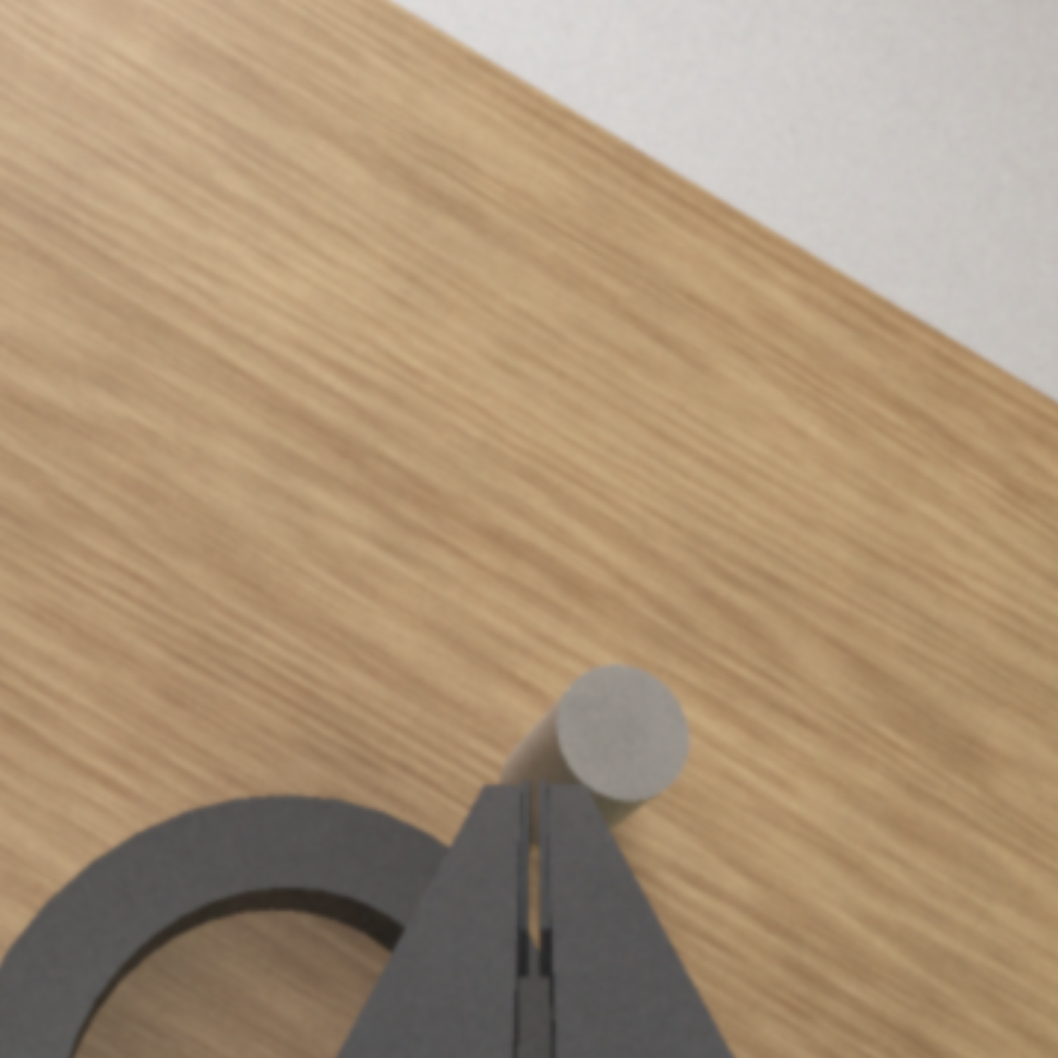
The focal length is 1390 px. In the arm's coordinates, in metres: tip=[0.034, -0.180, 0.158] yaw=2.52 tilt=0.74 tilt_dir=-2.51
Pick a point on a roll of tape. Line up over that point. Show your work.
Roll of tape: pixel (166, 903)
Going straight down, the gripper lands at: (352, 971)
Error right in the image ≈ -0.040 m
Error up in the image ≈ 0.007 m
Image right, in the arm's axes = (cos(yaw), sin(yaw)) = (cos(2.52), sin(2.52)) = (-0.813, 0.582)
Image up, in the arm's axes = (-sin(yaw), cos(yaw)) = (-0.582, -0.813)
Move = error right * image right + error up * image up = -0.040 * (-0.813, 0.582) + 0.007 * (-0.582, -0.813) = (0.028, -0.029) m
Target = tip + move = (0.034, -0.180) + (0.028, -0.029) = (0.062, -0.209) m
Length of the move = sqrt(0.028^2 + (-0.029)^2) = 0.040 m
Already lined up (within 0.02 m)? 0.040 >= 0.02, so no
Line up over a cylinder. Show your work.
Cylinder: pixel (603, 742)
Going straight down, the gripper lands at: (352, 971)
Error right in the image ≈ 0.040 m
Error up in the image ≈ 0.039 m
Image right, in the arm's axes = (cos(yaw), sin(yaw)) = (cos(2.52), sin(2.52)) = (-0.813, 0.582)
Image up, in the arm's axes = (-sin(yaw), cos(yaw)) = (-0.582, -0.813)
Move = error right * image right + error up * image up = 0.040 * (-0.813, 0.582) + 0.039 * (-0.582, -0.813) = (-0.055, -0.008) m
Target = tip + move = (0.034, -0.180) + (-0.055, -0.008) = (-0.021, -0.188) m
Length of the move = sqrt((-0.055)^2 + (-0.008)^2) = 0.056 m
Already lined up (within 0.02 m)? 0.056 >= 0.02, so no
